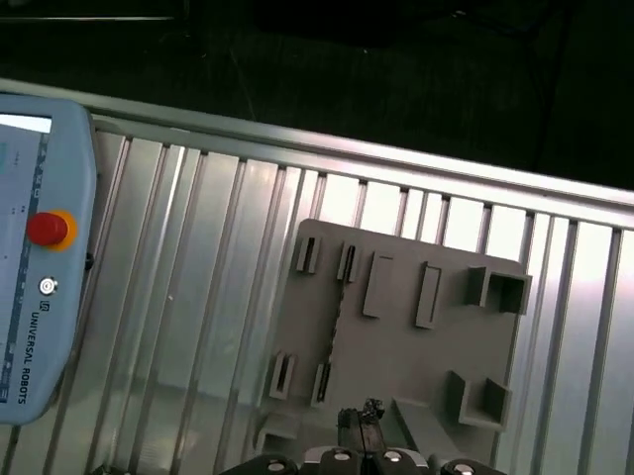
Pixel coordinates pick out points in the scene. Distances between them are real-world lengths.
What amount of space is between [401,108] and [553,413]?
3.320 feet

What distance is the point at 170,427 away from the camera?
36.3 cm

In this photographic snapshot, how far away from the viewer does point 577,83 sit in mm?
1158

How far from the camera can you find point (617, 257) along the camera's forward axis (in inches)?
14.12

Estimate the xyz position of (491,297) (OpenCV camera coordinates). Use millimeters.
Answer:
(159, 50, 354)

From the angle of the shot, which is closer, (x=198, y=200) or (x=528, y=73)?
(x=198, y=200)

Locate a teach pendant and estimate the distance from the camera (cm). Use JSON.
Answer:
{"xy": [40, 257], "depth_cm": 34.5}

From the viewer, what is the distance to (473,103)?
1177 mm

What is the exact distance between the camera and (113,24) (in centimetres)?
124.9

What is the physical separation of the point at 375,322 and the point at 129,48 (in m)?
1.301

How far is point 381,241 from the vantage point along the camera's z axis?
360 millimetres

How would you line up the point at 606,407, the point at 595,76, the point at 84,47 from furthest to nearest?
1. the point at 84,47
2. the point at 595,76
3. the point at 606,407

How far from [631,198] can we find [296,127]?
963 mm

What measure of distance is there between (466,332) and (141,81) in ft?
4.159

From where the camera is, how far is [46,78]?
4.083 ft

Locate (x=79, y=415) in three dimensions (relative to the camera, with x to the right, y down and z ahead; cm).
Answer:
(-22.5, 16.5, 36.7)

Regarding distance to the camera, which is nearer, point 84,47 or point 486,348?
point 486,348

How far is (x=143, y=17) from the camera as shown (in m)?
1.243
